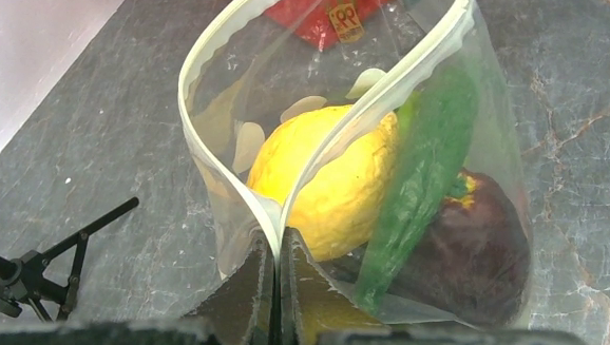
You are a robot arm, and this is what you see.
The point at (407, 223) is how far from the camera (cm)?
19
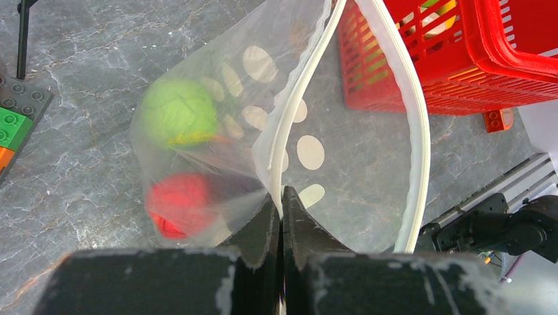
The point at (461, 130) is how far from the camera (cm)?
54
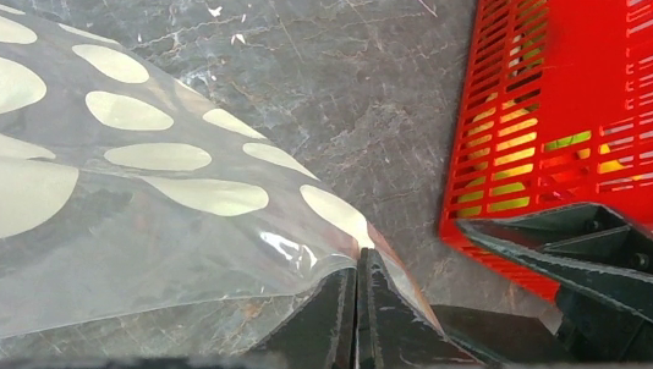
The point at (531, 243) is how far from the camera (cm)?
23
